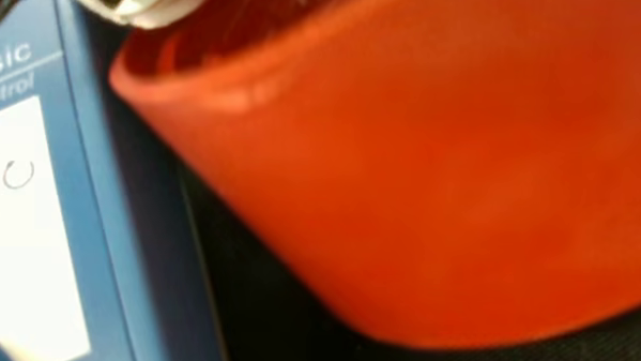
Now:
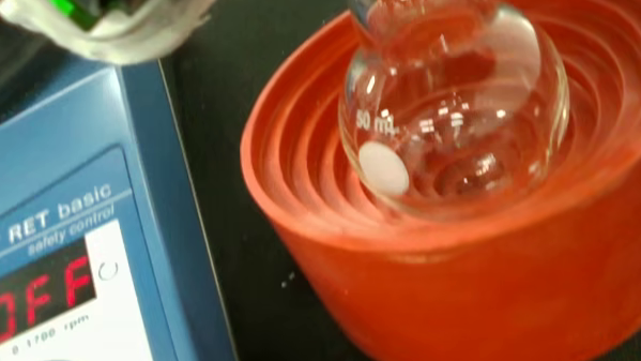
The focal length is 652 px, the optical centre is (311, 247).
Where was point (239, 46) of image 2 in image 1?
out of view
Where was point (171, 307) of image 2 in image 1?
[118, 235]
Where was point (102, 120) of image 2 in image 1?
out of view
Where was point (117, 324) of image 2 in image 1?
[28, 257]
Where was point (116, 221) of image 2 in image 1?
[35, 97]
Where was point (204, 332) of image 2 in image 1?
[171, 278]
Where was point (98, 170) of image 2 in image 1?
[14, 23]
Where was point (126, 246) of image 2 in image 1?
[50, 137]
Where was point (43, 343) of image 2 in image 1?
out of view
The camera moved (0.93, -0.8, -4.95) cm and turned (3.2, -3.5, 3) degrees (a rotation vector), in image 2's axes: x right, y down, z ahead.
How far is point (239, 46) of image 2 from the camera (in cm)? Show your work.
Match in image 1: out of view, so can't triangulate
Depth ≈ 28.7 cm
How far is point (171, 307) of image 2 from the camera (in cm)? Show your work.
Match in image 1: (118, 235)
Lens distortion: small
Corrected for the turn = (118, 235) rotated by (-3.2, 3.5, -3) degrees = (161, 280)
Parallax in y = 280 − 307 = -27 px
Pixels from centre = 280 − 247 = 33 px
Depth = (focal length × move down − pixels from centre × move ahead) / parallax = (652 × (-0.8) − 33 × (-4.95)) / (-27) = (-521.6 − (-163.35)) / (-27) = -358.25 / (-27) = 13.3 cm
